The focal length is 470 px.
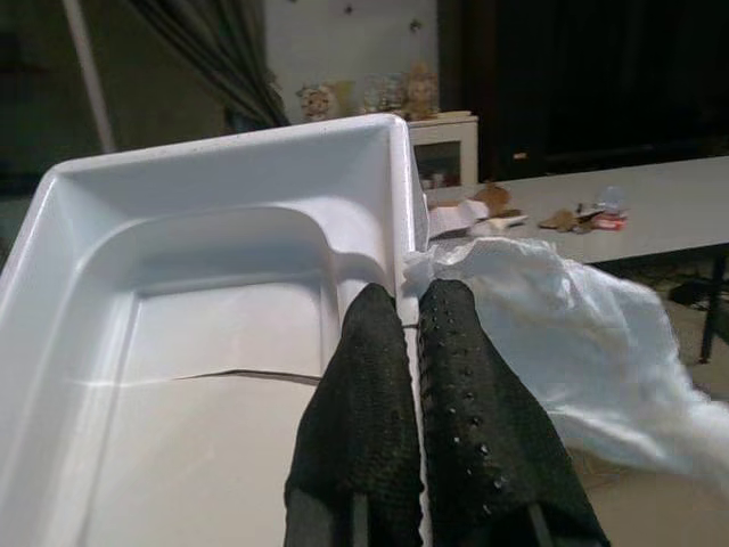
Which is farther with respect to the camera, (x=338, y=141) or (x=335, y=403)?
(x=338, y=141)

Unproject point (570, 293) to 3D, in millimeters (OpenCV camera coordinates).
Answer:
(41, 4, 94)

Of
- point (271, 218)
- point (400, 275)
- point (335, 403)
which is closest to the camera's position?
point (335, 403)

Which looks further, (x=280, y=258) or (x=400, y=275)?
(x=280, y=258)

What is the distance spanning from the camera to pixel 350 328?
8.0cm

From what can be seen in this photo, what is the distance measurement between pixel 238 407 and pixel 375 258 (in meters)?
0.052

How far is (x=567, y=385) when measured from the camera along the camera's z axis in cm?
10.4

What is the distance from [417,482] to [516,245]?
0.054 metres

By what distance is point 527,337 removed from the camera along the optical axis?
0.103 meters

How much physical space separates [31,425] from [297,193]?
86 millimetres

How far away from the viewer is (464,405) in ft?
0.199

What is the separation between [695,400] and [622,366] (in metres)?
0.015

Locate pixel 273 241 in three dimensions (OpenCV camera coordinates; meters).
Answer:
(-0.027, -0.009, 0.133)

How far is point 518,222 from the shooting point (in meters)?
0.851

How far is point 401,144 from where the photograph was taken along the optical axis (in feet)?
0.366

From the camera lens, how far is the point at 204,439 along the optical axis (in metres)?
0.116

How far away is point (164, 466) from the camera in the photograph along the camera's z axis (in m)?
0.114

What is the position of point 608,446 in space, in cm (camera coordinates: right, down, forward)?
(5.3, 3.8, 10.1)

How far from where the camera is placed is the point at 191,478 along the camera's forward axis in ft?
0.365

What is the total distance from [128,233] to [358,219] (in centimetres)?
6.6

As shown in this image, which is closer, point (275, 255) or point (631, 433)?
point (631, 433)

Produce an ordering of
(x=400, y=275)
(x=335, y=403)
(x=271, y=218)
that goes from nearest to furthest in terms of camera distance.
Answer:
(x=335, y=403), (x=400, y=275), (x=271, y=218)
